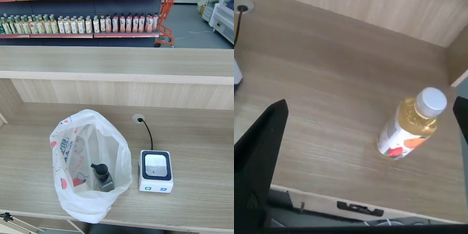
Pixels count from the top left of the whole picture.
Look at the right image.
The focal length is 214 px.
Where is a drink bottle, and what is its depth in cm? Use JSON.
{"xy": [412, 127], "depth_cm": 32.1}
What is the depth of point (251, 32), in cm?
50.6
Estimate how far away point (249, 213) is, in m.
0.061
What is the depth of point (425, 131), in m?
0.321
